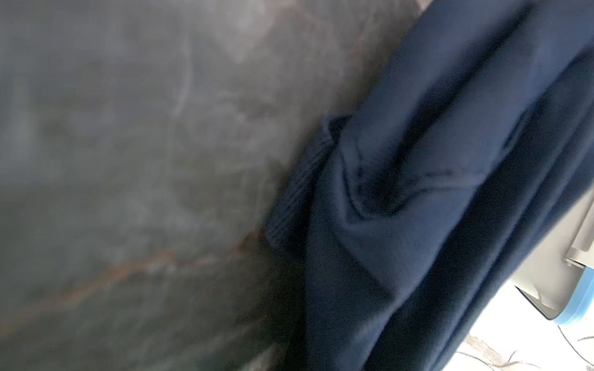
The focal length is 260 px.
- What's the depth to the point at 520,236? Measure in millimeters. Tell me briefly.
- The estimated depth of the point at 520,236 from the camera is 63 millimeters.
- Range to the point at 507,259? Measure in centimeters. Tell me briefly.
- The point at 507,259 sits 6.5 centimeters from the camera.
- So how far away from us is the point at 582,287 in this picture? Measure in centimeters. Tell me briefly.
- The z-distance from the camera to the point at 582,287 is 27.5 centimeters.
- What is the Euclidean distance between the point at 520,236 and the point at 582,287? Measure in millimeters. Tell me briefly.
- The estimated distance from the point at 582,287 to the point at 520,236 is 357 millimeters.
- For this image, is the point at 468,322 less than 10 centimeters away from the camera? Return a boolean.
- True
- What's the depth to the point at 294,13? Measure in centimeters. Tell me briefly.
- The z-distance from the camera to the point at 294,13 is 4.6 centimeters.
